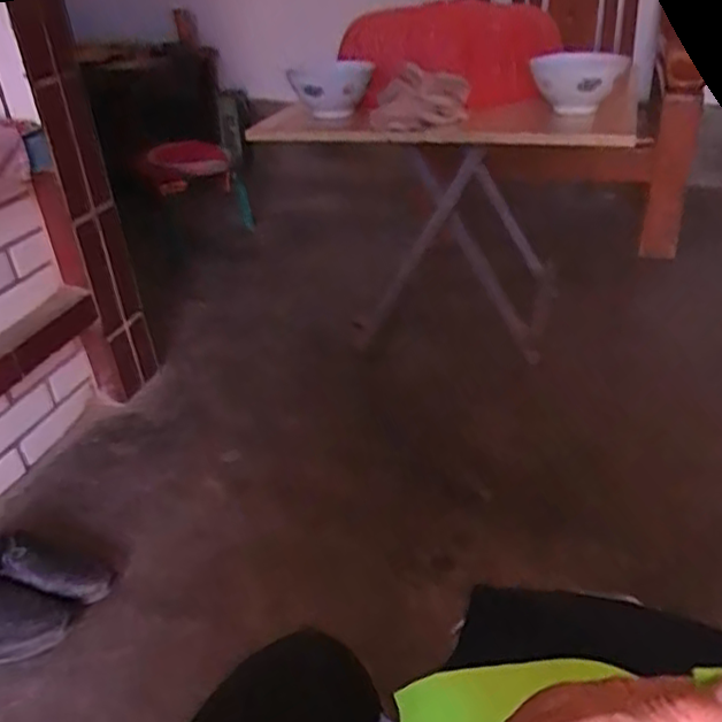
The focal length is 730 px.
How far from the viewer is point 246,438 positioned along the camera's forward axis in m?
1.392

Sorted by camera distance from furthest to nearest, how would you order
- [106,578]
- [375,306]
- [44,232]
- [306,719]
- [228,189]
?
1. [228,189]
2. [375,306]
3. [44,232]
4. [106,578]
5. [306,719]

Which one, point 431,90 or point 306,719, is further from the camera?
point 431,90

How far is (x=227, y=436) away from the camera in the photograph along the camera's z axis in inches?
54.86

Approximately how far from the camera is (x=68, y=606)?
1.039 m

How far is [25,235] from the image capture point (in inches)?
51.56

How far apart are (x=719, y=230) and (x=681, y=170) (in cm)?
19.5

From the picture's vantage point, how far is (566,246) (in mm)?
2050

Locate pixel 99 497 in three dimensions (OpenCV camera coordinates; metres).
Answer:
(-0.457, 0.238, 1.272)

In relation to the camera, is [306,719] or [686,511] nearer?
[306,719]

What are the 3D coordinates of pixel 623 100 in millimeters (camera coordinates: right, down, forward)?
(469, -465, 1300)

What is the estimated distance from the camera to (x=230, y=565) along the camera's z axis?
3.687 feet

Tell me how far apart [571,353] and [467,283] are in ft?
0.866

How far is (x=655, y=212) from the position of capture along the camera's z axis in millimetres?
1840

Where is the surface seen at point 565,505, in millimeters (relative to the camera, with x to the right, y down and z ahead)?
(325, 230, 1158)

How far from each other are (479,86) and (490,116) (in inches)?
4.91

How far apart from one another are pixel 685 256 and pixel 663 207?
0.471ft

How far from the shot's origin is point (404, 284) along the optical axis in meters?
1.536

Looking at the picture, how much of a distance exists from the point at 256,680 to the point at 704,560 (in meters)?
0.836

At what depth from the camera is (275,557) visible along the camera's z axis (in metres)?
1.134

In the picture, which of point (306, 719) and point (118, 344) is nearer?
point (306, 719)

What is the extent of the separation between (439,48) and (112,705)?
124.4 cm

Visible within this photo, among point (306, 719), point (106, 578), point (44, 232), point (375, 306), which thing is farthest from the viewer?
point (375, 306)
